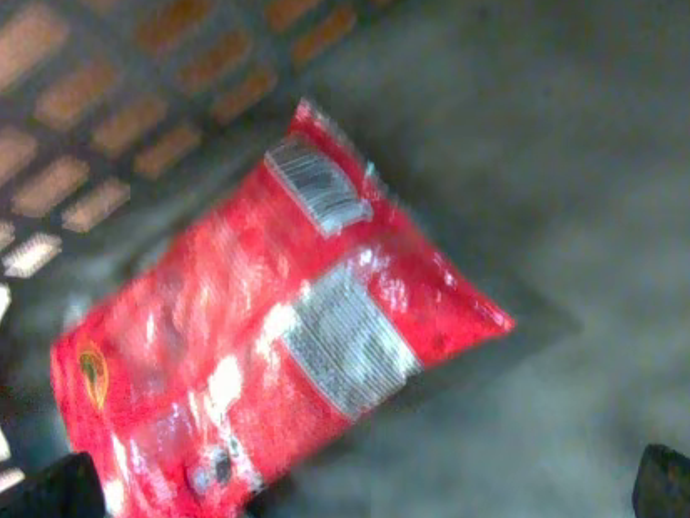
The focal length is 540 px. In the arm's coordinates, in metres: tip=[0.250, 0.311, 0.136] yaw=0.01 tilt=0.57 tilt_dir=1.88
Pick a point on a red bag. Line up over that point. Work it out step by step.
Red bag: pixel (301, 303)
Where the gripper would land: (426, 401)
Offset right in the picture ≈ -0.036 m
Offset up in the picture ≈ 0.035 m
Picture right, in the arm's axes = (cos(yaw), sin(yaw)) = (cos(0.01), sin(0.01)) = (1.000, 0.010)
Picture up, in the arm's axes = (-sin(yaw), cos(yaw)) = (-0.010, 1.000)
Move = offset right · picture right + offset up · picture up = -0.036 · (1.000, 0.010) + 0.035 · (-0.010, 1.000) = (-0.036, 0.035) m
Target = tip + move = (0.250, 0.311) + (-0.036, 0.035) = (0.214, 0.346) m
Length of the move = √((-0.036)² + 0.035²) = 0.050 m
Lined up before moving (within 0.02 m)? 0.050 ≥ 0.02, so no
